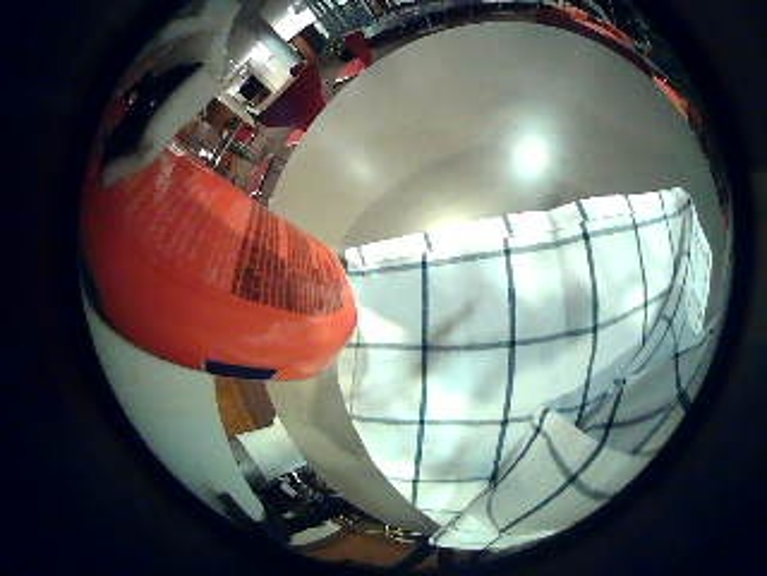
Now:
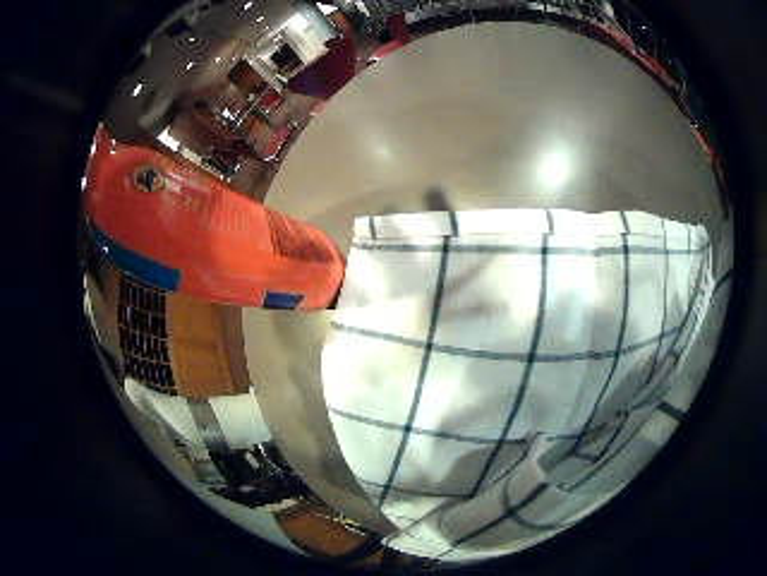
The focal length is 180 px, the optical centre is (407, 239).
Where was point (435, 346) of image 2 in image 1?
[429, 347]
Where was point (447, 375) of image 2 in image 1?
[445, 370]
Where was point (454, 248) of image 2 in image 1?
[431, 263]
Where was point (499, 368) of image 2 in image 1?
[489, 357]
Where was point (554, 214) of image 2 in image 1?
[511, 219]
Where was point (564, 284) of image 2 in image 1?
[530, 277]
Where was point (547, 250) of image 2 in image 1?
[510, 251]
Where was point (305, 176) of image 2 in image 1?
[293, 214]
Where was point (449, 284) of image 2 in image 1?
[432, 293]
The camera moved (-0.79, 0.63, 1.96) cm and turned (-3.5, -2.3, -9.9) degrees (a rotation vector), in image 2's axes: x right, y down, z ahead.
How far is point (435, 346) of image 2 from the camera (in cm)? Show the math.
Match in image 1: (429, 347)
Lens distortion: too large to triangulate
Estimated depth ≈ 8.9 cm
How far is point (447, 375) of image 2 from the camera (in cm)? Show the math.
Match in image 1: (445, 370)
Lens distortion: too large to triangulate
Estimated depth ≈ 8.2 cm
